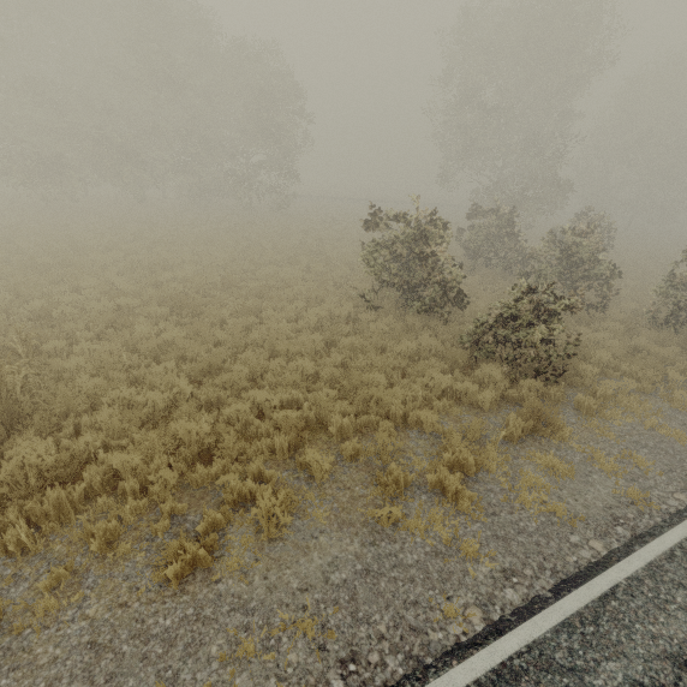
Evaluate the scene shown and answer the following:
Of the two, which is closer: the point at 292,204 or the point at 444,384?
the point at 444,384

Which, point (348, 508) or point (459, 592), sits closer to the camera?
point (459, 592)

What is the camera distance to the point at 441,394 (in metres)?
9.14

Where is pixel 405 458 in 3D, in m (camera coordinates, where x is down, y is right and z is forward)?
(2.03, 1.09, 6.85)

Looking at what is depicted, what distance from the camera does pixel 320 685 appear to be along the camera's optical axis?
377cm

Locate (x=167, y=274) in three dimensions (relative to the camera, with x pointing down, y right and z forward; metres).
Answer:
(-2.53, -6.45, 13.96)

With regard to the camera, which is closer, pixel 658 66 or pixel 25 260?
pixel 25 260

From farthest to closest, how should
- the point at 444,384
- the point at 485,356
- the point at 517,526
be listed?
1. the point at 485,356
2. the point at 444,384
3. the point at 517,526

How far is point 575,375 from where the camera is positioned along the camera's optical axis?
1028 centimetres

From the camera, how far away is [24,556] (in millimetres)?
4636

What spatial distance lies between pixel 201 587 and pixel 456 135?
113 ft

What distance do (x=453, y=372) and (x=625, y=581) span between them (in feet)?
18.8

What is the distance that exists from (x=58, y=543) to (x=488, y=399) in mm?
7780

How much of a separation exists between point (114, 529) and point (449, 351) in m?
8.43

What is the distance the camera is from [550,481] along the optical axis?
6.67 m

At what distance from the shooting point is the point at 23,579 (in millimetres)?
4390

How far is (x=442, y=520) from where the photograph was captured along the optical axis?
18.6 ft

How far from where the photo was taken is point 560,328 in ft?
29.7

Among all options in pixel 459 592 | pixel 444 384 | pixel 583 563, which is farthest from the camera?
pixel 444 384

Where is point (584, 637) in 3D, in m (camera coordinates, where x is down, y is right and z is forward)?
(3.19, 2.62, 4.26)

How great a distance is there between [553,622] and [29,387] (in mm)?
9409

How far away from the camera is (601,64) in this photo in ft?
86.9
